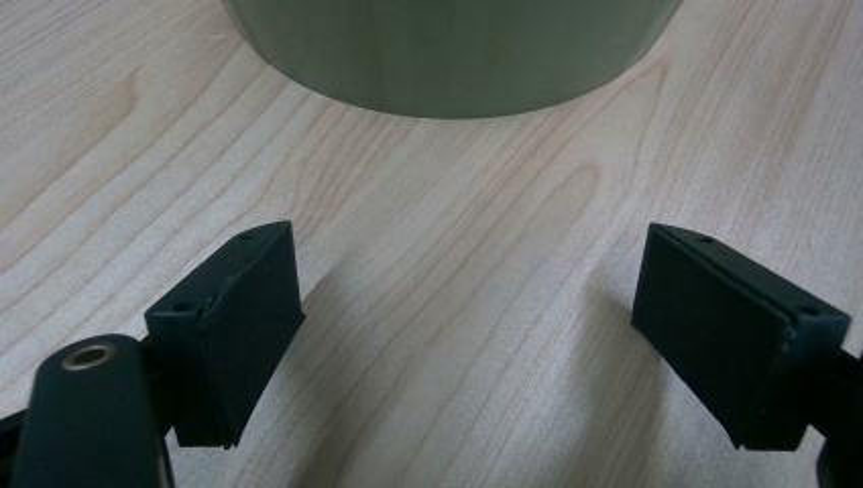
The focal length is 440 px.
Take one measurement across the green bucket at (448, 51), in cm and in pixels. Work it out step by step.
Physical size ≈ 11.3 cm
Opposite edges: (265, 59), (638, 59)
Size in the image = 638 - 265 = 373 px
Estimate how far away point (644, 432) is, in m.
0.091
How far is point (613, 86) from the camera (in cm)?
13.3
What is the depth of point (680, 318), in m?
0.076
